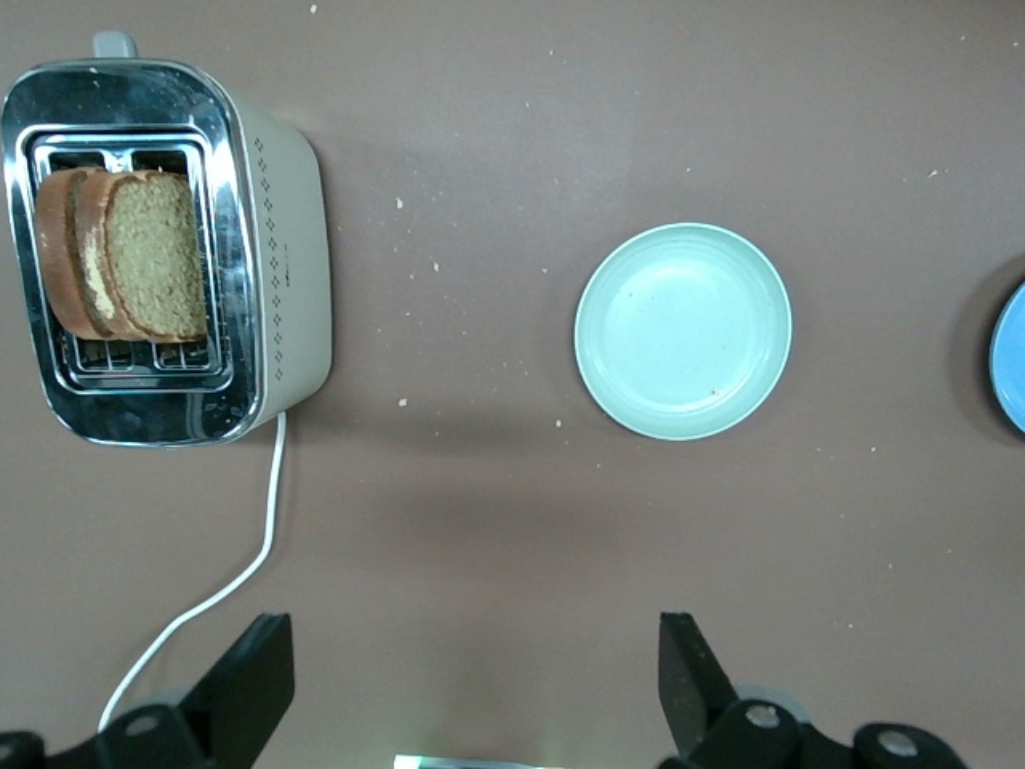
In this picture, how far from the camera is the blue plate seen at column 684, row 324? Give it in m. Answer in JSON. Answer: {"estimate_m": 0.577}
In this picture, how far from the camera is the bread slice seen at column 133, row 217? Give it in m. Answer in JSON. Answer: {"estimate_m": 0.366}
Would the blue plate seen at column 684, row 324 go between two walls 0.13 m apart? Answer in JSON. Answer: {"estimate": false}
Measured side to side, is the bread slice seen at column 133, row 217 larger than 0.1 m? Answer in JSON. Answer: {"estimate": false}
